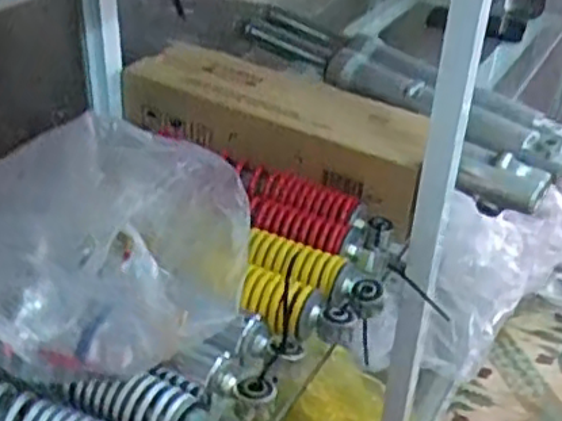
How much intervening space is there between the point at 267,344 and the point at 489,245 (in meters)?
0.560

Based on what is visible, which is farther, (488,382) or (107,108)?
(488,382)

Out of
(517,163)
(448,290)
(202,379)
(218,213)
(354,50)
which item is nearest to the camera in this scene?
(202,379)

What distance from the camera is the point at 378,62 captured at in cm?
89.1

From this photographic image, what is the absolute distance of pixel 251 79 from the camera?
0.762 metres

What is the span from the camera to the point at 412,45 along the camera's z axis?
123.3cm

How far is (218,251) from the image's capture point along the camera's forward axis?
0.587 m

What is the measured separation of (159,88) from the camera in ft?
2.442

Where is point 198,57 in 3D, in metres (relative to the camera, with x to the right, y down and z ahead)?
(-0.083, -0.154, 0.795)

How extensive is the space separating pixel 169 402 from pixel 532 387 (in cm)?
82.2

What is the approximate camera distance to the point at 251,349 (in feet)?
1.818

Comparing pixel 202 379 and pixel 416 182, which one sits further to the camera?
pixel 416 182

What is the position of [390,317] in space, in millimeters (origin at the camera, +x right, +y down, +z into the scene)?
(137, 134, 969)

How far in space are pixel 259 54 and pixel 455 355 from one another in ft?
1.603

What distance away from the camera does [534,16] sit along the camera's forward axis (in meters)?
1.118

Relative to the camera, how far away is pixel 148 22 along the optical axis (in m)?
0.906

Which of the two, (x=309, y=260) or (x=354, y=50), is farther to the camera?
(x=354, y=50)

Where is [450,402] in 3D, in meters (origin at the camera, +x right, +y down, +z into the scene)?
(0.250, 0.284, 1.139)

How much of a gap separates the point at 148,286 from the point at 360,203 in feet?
1.005

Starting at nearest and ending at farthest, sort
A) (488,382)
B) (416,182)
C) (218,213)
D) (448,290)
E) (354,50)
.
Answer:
(218,213) → (416,182) → (354,50) → (448,290) → (488,382)

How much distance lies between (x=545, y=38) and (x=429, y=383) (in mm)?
551

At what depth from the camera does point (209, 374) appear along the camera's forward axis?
522 mm

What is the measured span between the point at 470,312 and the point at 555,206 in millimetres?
269
